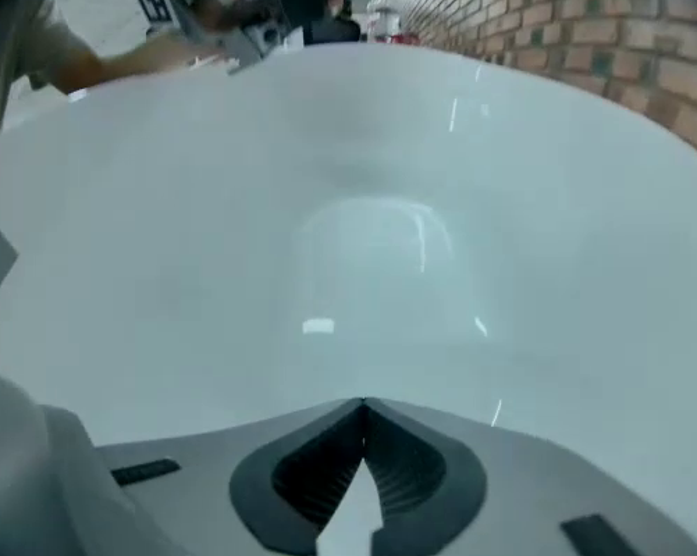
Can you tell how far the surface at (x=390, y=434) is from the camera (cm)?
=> 7.6 centimeters.
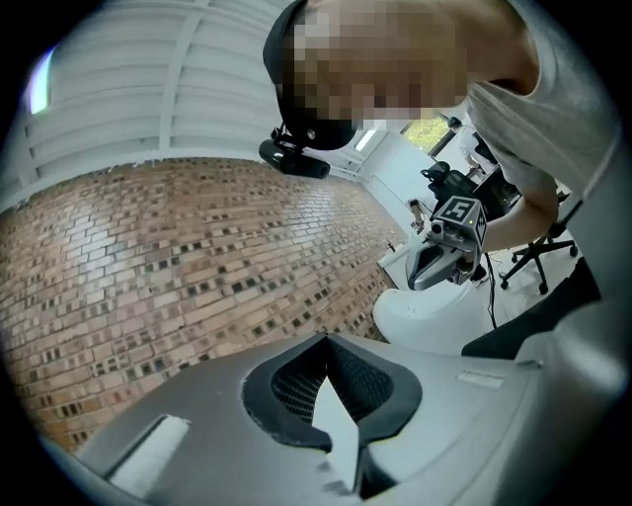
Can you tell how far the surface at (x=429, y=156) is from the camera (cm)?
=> 214.3 centimeters.
